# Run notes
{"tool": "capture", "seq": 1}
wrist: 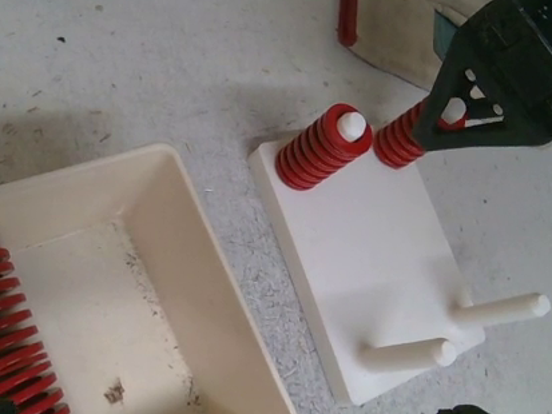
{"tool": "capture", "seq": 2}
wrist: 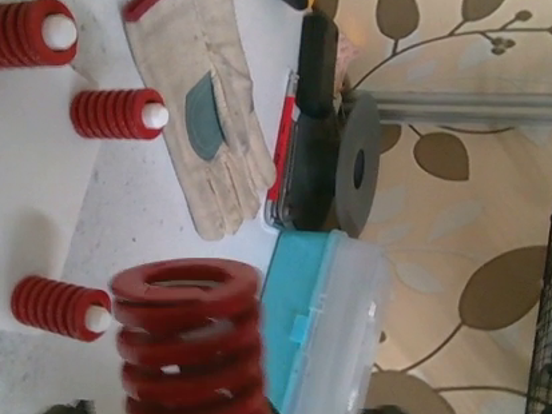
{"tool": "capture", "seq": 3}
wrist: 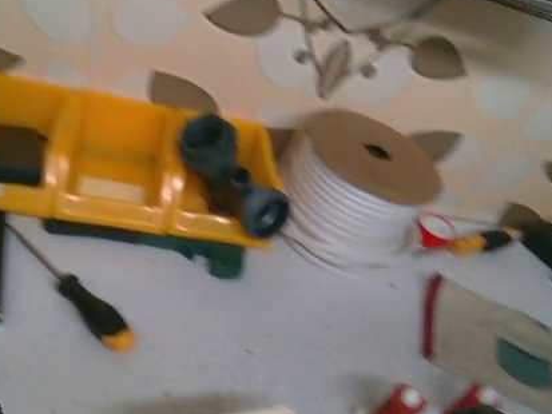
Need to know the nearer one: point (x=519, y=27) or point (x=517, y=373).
point (x=517, y=373)
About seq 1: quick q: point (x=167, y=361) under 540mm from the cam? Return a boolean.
true
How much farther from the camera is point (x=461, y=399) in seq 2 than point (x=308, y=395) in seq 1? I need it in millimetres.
387mm
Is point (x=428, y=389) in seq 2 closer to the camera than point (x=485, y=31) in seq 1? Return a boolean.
false
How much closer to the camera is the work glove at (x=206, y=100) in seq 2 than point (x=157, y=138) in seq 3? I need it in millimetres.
192mm
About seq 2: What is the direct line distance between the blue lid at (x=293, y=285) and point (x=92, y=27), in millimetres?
387mm
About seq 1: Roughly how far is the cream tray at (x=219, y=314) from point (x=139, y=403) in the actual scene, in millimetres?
68mm
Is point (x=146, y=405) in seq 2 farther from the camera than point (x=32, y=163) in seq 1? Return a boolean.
false
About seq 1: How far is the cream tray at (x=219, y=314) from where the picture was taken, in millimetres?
222mm
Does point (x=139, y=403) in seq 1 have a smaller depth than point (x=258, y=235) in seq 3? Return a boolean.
true
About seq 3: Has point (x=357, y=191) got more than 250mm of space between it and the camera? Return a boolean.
true
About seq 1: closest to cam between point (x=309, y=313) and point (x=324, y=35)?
point (x=309, y=313)
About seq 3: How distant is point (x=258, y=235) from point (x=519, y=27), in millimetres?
417mm
